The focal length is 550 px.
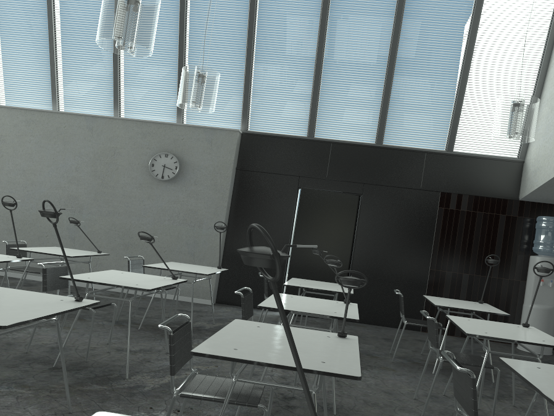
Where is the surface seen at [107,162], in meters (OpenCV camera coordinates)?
(-2.50, -0.67, 8.12)

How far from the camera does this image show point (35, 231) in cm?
819

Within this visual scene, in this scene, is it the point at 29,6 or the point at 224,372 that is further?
the point at 29,6

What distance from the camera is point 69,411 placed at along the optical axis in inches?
125

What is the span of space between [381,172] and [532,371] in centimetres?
531

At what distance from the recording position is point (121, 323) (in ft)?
19.0

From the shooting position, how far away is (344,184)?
7.85 metres

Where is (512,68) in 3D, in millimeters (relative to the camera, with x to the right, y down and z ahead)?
(3133, -1852, 7238)

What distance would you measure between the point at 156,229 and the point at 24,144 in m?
2.43

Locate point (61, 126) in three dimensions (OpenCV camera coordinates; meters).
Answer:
(-3.21, -1.21, 8.26)

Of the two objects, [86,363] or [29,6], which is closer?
[86,363]

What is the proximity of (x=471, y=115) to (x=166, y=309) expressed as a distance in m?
4.86

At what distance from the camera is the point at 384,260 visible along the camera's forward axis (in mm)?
7708

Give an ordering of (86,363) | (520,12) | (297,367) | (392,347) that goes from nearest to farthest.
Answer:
(297,367), (86,363), (392,347), (520,12)

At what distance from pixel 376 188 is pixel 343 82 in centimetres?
157

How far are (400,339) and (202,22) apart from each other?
515 cm

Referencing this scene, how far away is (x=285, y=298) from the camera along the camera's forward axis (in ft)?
14.2

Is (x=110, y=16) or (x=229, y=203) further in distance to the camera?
(x=229, y=203)

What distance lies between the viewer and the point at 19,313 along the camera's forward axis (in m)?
2.59

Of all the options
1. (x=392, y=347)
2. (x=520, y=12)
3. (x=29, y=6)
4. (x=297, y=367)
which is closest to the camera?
(x=297, y=367)

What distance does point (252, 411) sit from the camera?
3.55 metres

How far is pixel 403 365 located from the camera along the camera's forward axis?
212 inches

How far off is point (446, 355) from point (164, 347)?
3.09 meters
